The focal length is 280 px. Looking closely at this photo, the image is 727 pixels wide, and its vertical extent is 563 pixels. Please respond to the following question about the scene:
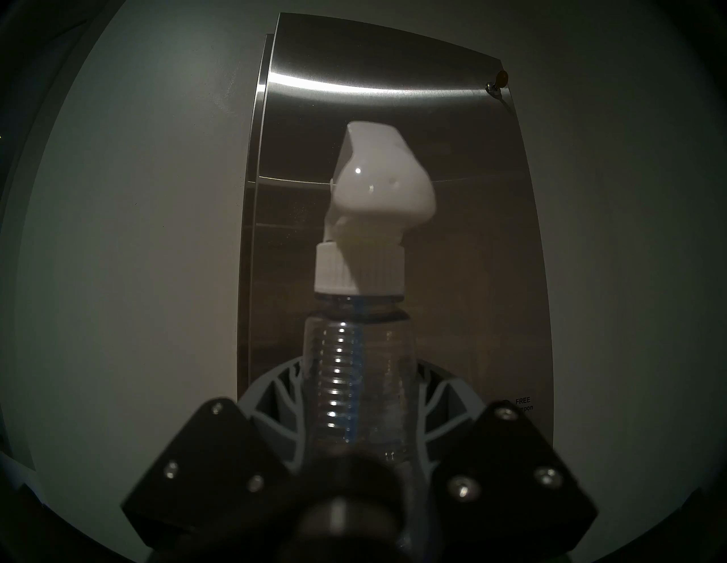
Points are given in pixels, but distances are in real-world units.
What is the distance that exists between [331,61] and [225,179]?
170 millimetres

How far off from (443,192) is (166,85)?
34.8 cm

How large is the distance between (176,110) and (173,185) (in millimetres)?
102

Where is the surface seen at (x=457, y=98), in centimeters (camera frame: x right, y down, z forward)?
(11.0, -21.6, 29.8)

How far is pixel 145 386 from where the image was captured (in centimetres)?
20.7

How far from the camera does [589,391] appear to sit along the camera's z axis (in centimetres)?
35.3

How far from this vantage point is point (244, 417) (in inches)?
2.90

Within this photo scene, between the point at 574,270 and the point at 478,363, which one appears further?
the point at 574,270

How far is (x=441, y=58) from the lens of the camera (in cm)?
30.3

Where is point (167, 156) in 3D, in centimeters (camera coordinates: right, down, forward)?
(-20.1, -13.0, 25.4)

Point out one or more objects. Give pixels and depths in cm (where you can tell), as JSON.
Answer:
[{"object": "panel", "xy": [451, 274], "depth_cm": 26.3}, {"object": "white nozzle", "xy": [378, 177]}]

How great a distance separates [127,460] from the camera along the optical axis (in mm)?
192

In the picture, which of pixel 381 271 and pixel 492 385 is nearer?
pixel 381 271

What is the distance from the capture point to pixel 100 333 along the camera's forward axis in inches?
8.20

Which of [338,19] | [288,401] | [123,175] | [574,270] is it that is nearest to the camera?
[288,401]

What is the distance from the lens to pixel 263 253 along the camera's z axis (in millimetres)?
227

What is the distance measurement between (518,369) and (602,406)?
0.824ft

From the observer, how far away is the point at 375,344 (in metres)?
0.086
